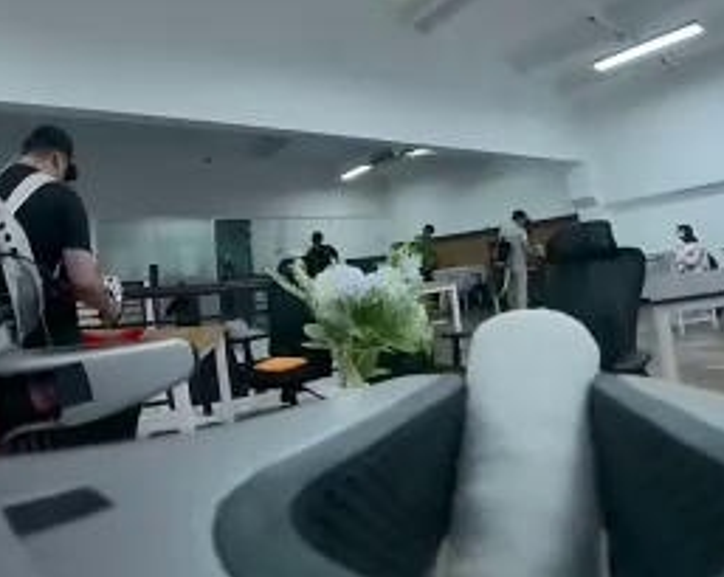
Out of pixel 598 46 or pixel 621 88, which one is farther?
pixel 621 88

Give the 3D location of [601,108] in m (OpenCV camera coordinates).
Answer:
(3.013, -2.281, 4.547)

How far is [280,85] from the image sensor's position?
10.880 feet

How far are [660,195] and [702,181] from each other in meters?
0.596

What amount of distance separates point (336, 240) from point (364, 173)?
3.232 feet

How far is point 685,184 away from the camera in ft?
12.551

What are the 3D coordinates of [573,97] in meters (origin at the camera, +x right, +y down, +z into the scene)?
(2.737, -2.534, 4.812)

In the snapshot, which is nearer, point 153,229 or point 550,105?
point 550,105

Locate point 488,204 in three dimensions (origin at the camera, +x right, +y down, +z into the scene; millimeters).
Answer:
(1771, -1178, 5875)

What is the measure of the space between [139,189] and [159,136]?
74.2 centimetres

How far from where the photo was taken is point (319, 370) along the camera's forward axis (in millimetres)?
2908

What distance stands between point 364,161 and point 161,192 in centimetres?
273.5

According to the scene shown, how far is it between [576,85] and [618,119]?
2.475 feet

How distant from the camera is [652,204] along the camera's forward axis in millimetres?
4327

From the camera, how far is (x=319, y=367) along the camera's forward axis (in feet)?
9.555

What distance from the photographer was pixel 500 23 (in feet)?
12.188

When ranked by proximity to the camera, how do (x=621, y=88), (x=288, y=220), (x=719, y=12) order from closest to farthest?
(x=719, y=12)
(x=621, y=88)
(x=288, y=220)

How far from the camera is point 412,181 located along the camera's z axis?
578.9 centimetres

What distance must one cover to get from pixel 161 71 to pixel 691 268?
4557mm

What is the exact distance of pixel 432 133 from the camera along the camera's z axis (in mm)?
3947

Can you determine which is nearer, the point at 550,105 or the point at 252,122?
the point at 252,122

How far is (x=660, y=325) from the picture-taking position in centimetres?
150.4

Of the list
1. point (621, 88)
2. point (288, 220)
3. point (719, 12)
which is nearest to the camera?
point (719, 12)
